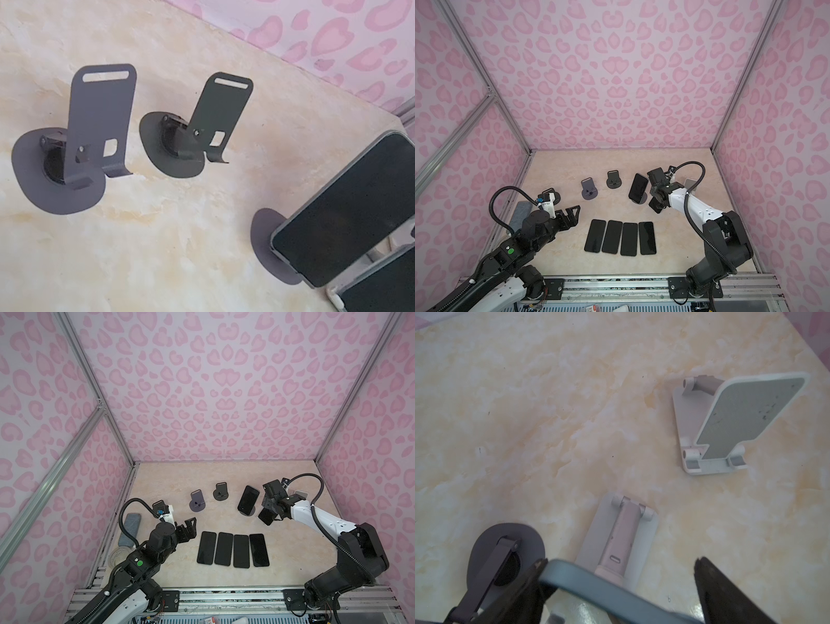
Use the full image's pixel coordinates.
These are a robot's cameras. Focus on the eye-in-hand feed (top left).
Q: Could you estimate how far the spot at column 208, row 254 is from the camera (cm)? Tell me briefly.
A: The distance from the camera to the spot at column 208, row 254 is 37.3 centimeters.
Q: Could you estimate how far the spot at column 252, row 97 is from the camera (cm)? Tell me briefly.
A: The distance from the camera to the spot at column 252, row 97 is 58.0 centimeters.
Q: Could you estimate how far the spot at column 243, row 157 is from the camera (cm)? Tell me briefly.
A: The distance from the camera to the spot at column 243, row 157 is 49.0 centimeters.
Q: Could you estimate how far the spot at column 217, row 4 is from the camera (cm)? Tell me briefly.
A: The distance from the camera to the spot at column 217, row 4 is 64.2 centimeters.
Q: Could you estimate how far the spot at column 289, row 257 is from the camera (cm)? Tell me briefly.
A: The distance from the camera to the spot at column 289, row 257 is 38.3 centimeters.
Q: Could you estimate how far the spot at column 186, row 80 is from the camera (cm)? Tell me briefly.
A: The distance from the camera to the spot at column 186, row 80 is 50.4 centimeters.
